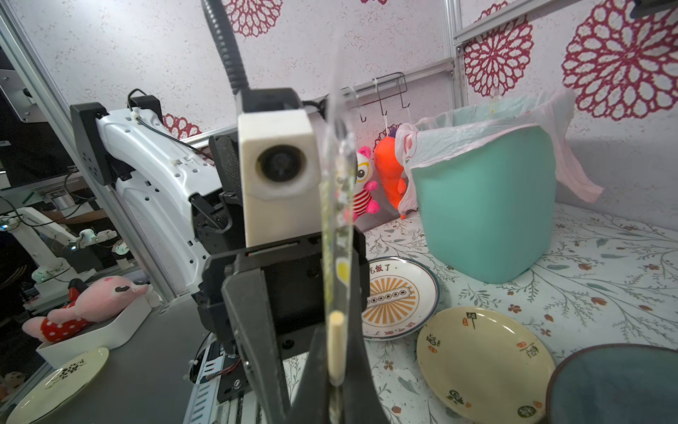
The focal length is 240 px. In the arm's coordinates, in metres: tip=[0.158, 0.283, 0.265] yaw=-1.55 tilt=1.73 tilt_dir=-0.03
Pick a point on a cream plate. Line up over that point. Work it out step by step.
Cream plate: pixel (486, 364)
Where the gripper would land: below the picture
Offset right in the picture ≈ 0.129 m
Offset up in the picture ≈ 0.161 m
Picture right, in the arm's axes = (cos(yaw), sin(yaw)) = (cos(-1.55), sin(-1.55)) = (0.021, -1.000)
Picture up, in the arm's axes = (-sin(yaw), cos(yaw)) = (1.000, 0.021)
Move = offset right × picture right + offset up × picture up = 0.129 × (0.021, -1.000) + 0.161 × (1.000, 0.021) = (0.164, -0.126) m
New position = tip + move = (0.158, 0.283) + (0.164, -0.126) = (0.322, 0.157) m
Length of the move = √(0.164² + (-0.126)²) = 0.207 m
Lined up before moving (within 0.02 m)? 0.207 ≥ 0.02, so no
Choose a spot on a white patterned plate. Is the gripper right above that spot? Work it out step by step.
White patterned plate: pixel (403, 298)
Where the gripper would land: below the picture
Offset right in the picture ≈ 0.060 m
Offset up in the picture ≈ 0.299 m
Picture right, in the arm's axes = (cos(yaw), sin(yaw)) = (cos(-1.55), sin(-1.55)) = (0.021, -1.000)
Picture up, in the arm's axes = (-sin(yaw), cos(yaw)) = (1.000, 0.021)
Move = offset right × picture right + offset up × picture up = 0.060 × (0.021, -1.000) + 0.299 × (1.000, 0.021) = (0.300, -0.054) m
New position = tip + move = (0.158, 0.283) + (0.300, -0.054) = (0.458, 0.229) m
Length of the move = √(0.300² + (-0.054)²) = 0.305 m
Lined up (within 0.02 m)? 0.305 ≥ 0.02, so no
